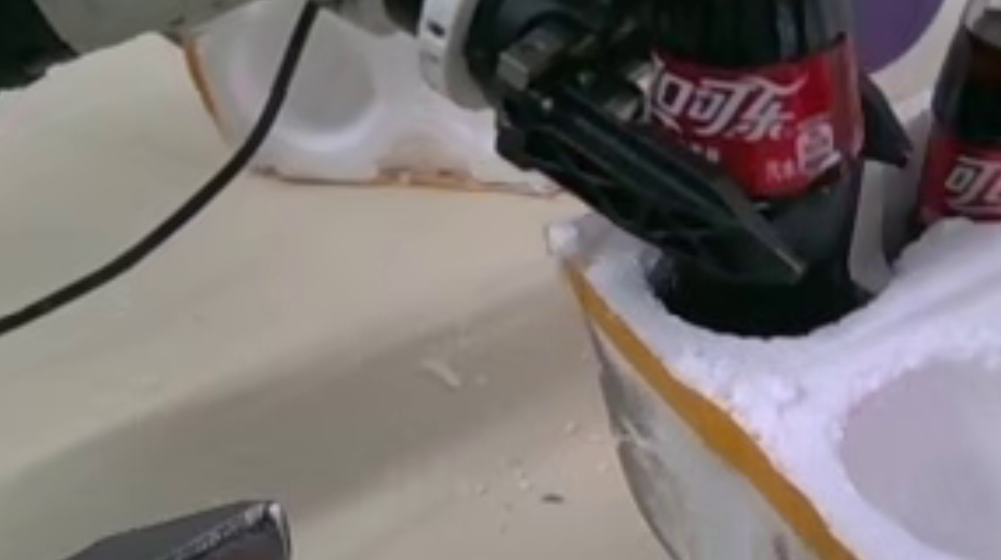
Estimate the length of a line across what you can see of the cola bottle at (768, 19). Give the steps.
Actual size ~ 4.5 cm
Opposite edges: (652, 19), (845, 19)
Size in the image = 845 - 652 = 193 px
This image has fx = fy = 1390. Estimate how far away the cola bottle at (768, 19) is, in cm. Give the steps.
Depth = focal length * actual size / size in the image = 1390 * 4.5 / 193 = 32.4 cm
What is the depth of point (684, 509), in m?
0.38
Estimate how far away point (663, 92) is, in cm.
32.9
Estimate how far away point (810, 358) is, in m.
0.34
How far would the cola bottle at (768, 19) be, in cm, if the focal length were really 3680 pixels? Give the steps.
Depth = focal length * actual size / size in the image = 3680 * 4.5 / 193 = 85.8 cm
